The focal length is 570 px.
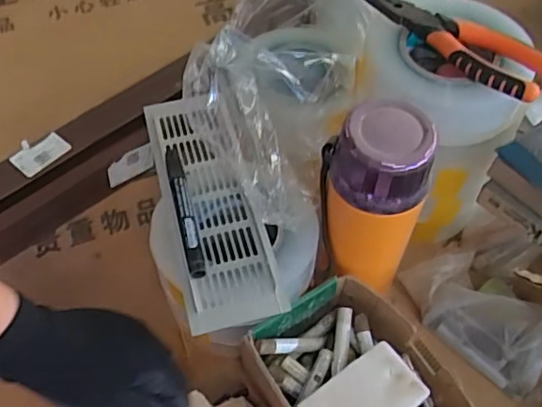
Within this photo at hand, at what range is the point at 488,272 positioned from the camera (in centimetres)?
60.3

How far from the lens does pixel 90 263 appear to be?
62.4 cm

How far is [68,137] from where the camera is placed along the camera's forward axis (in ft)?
2.214

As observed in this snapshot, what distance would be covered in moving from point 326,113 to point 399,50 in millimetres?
90

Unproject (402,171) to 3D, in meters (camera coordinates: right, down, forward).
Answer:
(0.093, -0.022, 0.404)

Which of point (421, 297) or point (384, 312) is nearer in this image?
point (384, 312)

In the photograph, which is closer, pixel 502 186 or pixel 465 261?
pixel 502 186

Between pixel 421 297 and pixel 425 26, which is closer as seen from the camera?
pixel 425 26

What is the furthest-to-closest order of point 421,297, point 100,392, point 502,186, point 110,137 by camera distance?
point 110,137, point 421,297, point 502,186, point 100,392

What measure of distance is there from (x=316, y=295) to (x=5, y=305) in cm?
25.0

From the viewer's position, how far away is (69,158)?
2.157 ft

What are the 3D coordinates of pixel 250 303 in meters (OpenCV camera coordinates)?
(-0.016, 0.079, 0.446)

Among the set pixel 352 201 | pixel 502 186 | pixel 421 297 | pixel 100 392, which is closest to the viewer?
pixel 100 392

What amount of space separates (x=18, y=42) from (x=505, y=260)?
2.351ft

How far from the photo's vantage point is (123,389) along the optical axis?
0.383m

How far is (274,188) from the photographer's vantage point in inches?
19.23

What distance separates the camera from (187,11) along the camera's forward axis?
2.905ft

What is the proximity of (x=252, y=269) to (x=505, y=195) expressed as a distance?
229 millimetres

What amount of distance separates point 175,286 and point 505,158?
0.965 feet

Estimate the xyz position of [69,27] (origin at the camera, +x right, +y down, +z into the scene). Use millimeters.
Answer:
(-299, -260, 862)

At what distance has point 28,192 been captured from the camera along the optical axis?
24.89 inches

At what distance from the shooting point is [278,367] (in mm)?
493

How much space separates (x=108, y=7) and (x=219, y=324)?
0.630 meters
